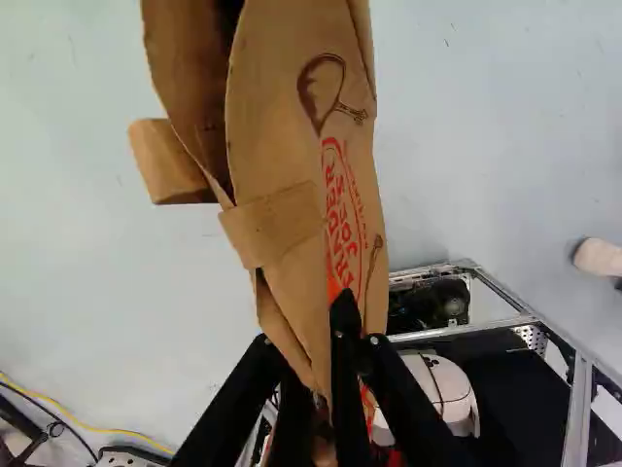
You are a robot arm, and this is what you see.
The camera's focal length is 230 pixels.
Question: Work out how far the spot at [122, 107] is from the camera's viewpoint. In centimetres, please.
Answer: 62.2 centimetres

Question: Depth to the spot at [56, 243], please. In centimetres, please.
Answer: 77.2 centimetres

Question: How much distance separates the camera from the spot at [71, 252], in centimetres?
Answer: 78.2 centimetres

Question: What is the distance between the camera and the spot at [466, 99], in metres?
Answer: 0.582 metres

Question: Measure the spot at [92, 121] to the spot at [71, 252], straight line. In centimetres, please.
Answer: 46.3 centimetres

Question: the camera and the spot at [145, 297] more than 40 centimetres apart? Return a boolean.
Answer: True

